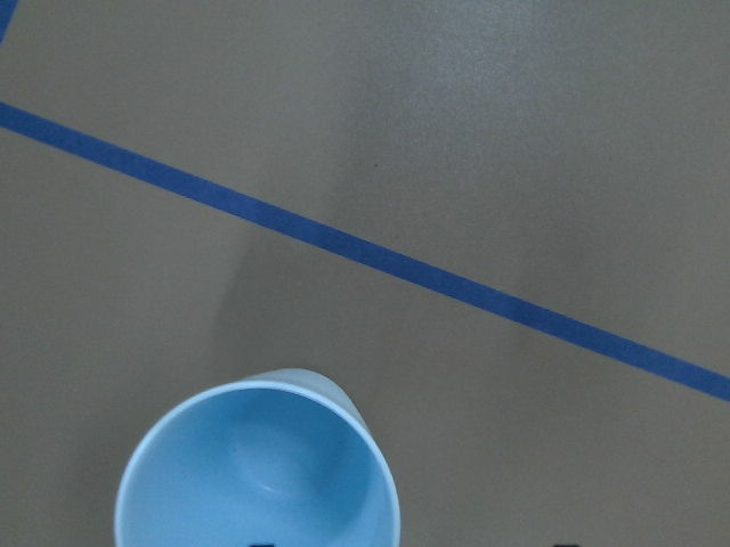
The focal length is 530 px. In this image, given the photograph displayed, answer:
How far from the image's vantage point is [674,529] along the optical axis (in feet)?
0.750

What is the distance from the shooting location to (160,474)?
165 millimetres

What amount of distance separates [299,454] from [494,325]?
100mm

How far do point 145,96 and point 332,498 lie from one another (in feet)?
0.605

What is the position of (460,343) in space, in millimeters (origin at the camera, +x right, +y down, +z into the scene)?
(41, 31, 226)

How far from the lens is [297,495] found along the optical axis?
0.219m

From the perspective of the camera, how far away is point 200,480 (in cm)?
19.4

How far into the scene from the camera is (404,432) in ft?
0.741

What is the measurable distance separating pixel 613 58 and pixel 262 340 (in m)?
0.194

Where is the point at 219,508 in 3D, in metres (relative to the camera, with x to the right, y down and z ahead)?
(-0.054, 0.089, 0.196)

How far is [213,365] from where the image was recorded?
224 mm

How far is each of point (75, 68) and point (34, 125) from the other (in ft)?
0.098

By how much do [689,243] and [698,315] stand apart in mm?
32

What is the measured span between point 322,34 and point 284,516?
0.658ft

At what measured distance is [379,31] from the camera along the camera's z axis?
22.5 centimetres

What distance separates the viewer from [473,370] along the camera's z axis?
8.91 inches

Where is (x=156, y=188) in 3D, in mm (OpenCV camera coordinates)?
(-88, -35, 223)

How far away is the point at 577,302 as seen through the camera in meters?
0.227
